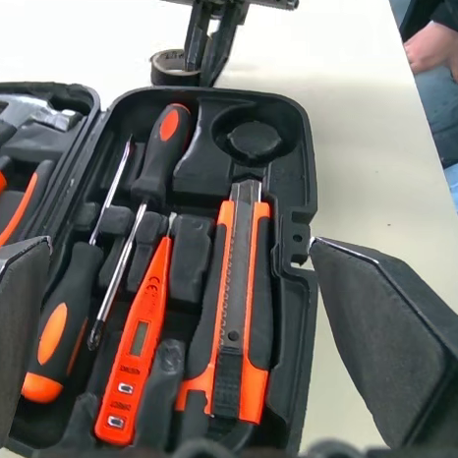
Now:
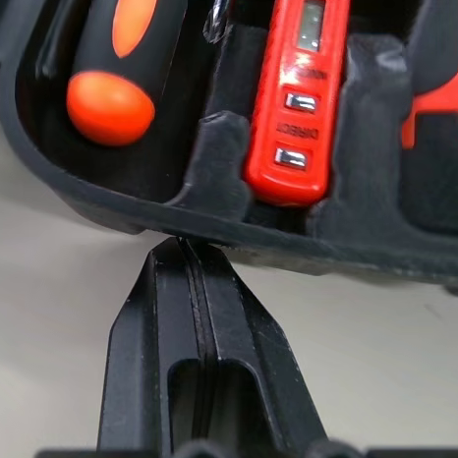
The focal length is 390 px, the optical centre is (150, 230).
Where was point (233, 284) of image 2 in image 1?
on the gripper
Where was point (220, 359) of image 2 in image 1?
out of view
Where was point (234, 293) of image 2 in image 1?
on the gripper
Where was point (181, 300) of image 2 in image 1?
out of view
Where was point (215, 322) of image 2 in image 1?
out of view
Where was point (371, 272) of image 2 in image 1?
out of view
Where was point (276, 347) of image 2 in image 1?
on the gripper
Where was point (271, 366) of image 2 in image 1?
on the gripper
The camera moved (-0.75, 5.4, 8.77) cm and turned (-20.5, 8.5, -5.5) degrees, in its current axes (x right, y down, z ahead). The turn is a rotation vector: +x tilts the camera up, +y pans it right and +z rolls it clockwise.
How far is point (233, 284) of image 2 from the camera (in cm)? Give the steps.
Match in image 1: it moves with the camera, so can't triangulate
Depth ~ 7.4 cm
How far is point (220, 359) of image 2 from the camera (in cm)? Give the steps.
Match in image 1: out of view, so can't triangulate
Depth ~ 5.9 cm
